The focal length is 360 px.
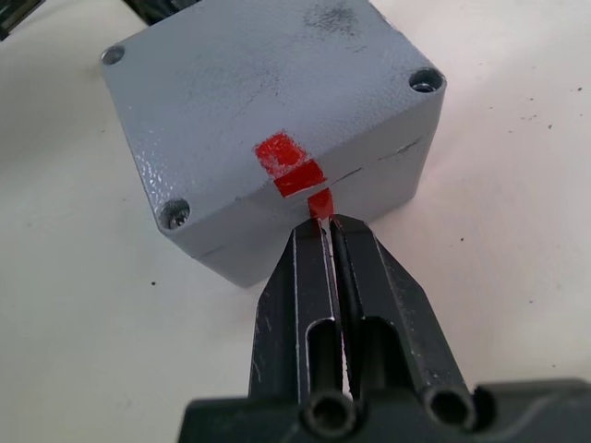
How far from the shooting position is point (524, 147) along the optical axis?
0.404 feet

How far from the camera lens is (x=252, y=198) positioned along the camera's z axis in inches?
3.16

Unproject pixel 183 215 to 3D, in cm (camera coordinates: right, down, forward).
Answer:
(-2.6, -0.1, 8.1)

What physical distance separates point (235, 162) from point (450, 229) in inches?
2.94

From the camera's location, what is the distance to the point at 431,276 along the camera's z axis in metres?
0.112

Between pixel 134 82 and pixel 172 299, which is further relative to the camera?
pixel 172 299

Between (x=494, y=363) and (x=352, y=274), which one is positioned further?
(x=494, y=363)

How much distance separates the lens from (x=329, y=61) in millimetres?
88

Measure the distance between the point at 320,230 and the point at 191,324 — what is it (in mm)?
56

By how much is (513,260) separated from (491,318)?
0.065 ft

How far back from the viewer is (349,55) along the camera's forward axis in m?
0.087

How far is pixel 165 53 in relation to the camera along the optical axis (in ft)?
0.334

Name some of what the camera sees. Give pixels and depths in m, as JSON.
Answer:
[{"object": "lid", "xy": [269, 83], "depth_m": 0.088}]

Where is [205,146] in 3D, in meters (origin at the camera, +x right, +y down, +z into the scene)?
(-0.021, -0.017, 0.084)

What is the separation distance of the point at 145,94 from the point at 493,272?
0.373ft

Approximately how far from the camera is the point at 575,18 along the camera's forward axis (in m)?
0.140

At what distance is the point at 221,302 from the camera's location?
0.118 metres

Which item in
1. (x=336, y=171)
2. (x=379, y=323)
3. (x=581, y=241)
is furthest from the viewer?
(x=581, y=241)
